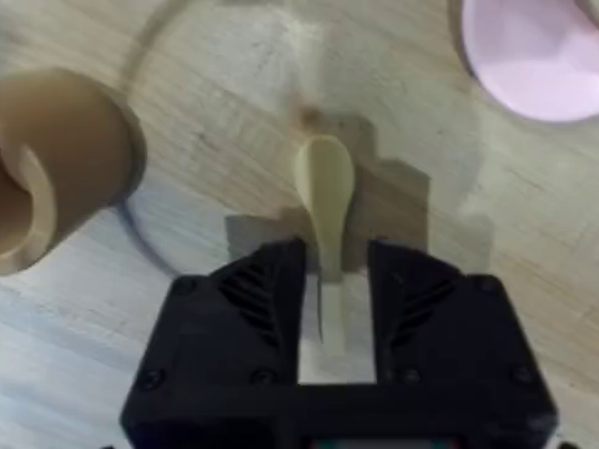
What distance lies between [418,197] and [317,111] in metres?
0.057

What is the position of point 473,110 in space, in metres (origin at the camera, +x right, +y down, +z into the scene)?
(0.069, -0.046, 0.177)

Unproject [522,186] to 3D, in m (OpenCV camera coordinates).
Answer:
(0.095, -0.016, 0.189)

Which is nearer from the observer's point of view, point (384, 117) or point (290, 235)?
point (384, 117)

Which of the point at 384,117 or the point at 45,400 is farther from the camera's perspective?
the point at 45,400

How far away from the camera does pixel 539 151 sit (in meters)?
0.182

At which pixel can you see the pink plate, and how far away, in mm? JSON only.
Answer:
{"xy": [538, 61], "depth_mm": 161}

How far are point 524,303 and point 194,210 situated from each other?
162 millimetres

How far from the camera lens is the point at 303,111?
0.183 metres

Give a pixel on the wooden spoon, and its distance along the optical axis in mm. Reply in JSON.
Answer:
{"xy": [326, 188], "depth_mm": 202}

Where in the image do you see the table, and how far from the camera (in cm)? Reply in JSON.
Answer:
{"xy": [527, 250], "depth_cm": 20.2}

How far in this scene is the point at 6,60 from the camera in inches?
7.20

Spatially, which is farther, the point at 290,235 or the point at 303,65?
the point at 290,235

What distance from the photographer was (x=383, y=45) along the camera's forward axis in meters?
0.169

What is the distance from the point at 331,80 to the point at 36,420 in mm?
248

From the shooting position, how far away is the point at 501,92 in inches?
6.46

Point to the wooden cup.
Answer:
(15, 168)

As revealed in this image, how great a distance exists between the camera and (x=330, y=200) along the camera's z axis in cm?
20.3

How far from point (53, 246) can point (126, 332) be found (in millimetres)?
93

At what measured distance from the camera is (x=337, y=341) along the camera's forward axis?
0.704ft

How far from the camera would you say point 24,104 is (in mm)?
149
